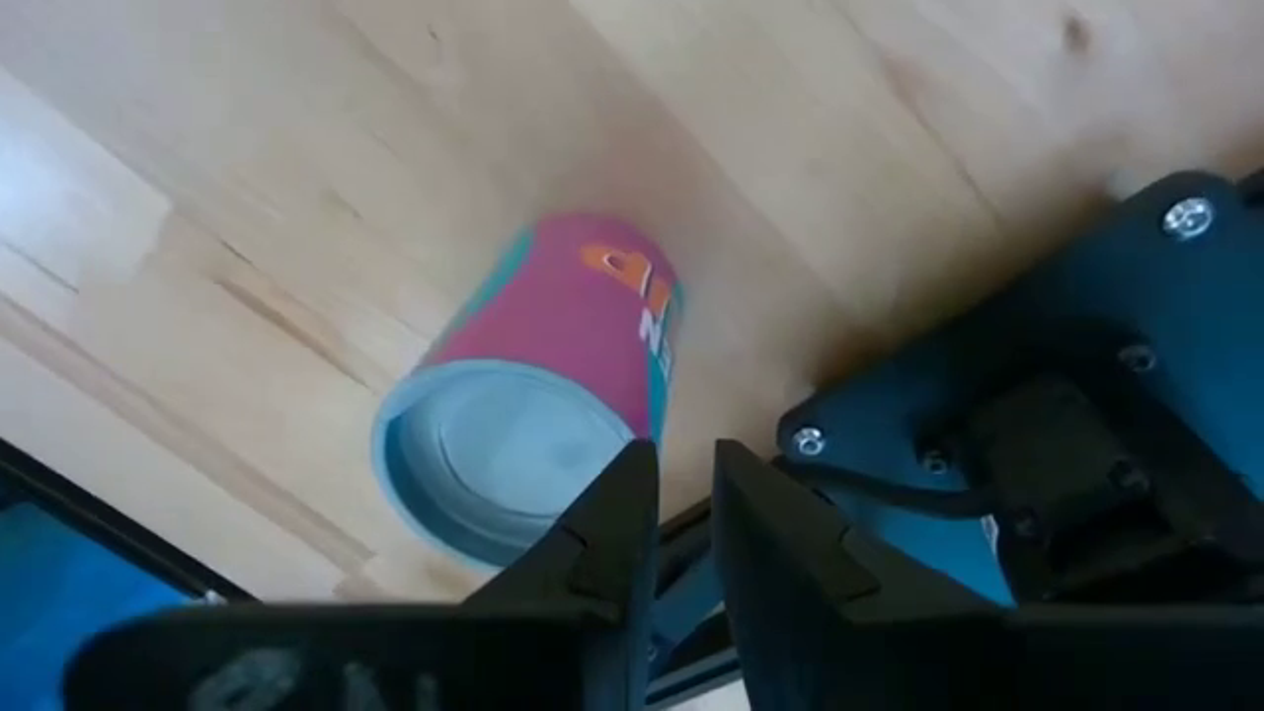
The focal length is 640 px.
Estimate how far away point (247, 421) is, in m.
0.270
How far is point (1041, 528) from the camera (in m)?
0.140
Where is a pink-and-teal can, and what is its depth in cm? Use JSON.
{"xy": [528, 386], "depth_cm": 13.1}
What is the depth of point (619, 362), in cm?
14.3
